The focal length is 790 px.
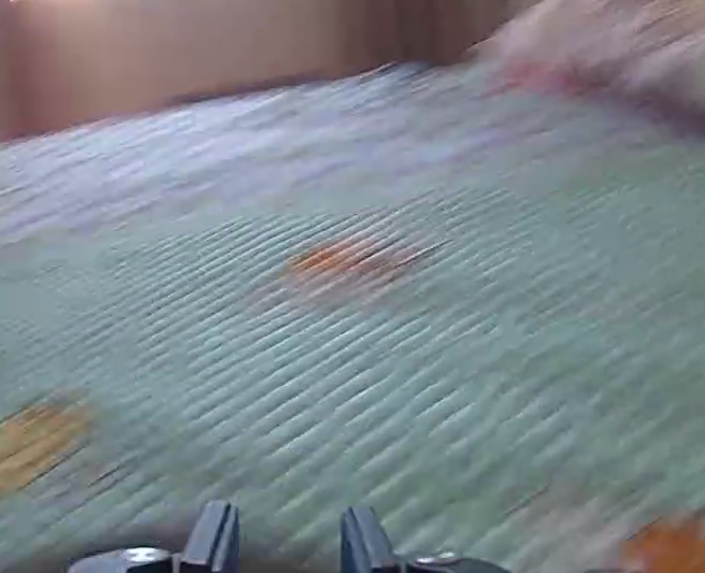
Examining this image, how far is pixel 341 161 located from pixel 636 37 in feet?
1.596

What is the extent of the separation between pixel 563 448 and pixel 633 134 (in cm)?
71.3

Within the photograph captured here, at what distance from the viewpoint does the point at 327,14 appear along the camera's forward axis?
2332 millimetres

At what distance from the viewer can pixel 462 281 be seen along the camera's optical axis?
2.038 ft

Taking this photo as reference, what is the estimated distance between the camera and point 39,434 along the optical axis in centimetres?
46.9

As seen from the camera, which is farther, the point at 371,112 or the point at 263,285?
the point at 371,112

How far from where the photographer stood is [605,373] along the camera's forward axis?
18.51 inches

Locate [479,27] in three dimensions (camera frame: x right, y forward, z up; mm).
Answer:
(386, 2291, 772)

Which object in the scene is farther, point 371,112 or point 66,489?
point 371,112

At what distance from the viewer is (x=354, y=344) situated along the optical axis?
546 mm

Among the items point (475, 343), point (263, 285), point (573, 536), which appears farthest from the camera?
point (263, 285)

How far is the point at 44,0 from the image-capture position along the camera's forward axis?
7.082 ft

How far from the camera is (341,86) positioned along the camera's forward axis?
1572 mm

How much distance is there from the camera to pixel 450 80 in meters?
1.516

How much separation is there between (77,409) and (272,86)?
2.058 metres

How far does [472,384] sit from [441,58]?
2.037m

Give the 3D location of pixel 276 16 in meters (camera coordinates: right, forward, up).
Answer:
(-0.222, 2.358, 0.828)

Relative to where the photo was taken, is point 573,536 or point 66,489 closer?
point 573,536

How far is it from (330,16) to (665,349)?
2045 mm

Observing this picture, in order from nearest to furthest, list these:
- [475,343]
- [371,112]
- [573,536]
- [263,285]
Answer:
[573,536] < [475,343] < [263,285] < [371,112]

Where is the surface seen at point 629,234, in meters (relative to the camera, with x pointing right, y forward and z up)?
(0.245, 0.680, 0.047)

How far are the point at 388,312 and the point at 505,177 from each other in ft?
1.151

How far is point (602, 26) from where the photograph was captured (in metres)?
1.207
